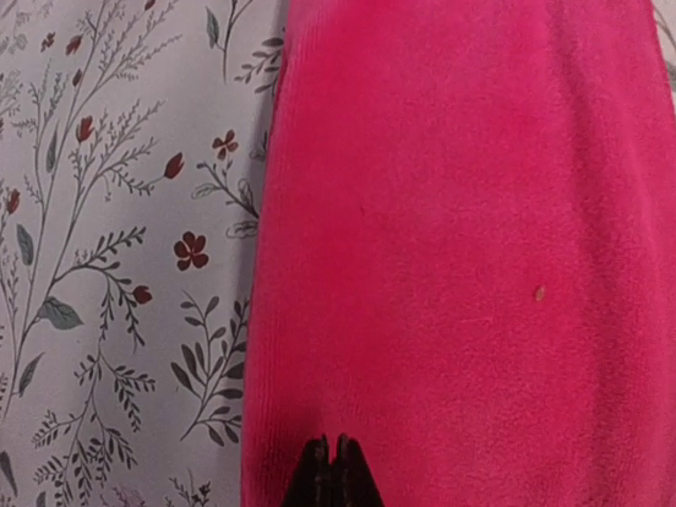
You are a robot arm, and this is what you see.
> Can you tell me whether point x=9, y=219 or point x=488, y=130 is closer to the camera?
point x=488, y=130
> camera to point x=501, y=118 distance pls
4.8 inches
> the camera and point x=610, y=419 less than 3 inches apart? Write 1 for yes and 0 for no.
0
> i need the depth for point x=518, y=159
4.7 inches
> What's the distance from my viewpoint to point x=138, y=63?
7.3 inches
> How much distance separates the camera from point x=240, y=342?
5.9 inches
> Straight-line distance, point x=138, y=63 to point x=518, y=159?
7.3 inches
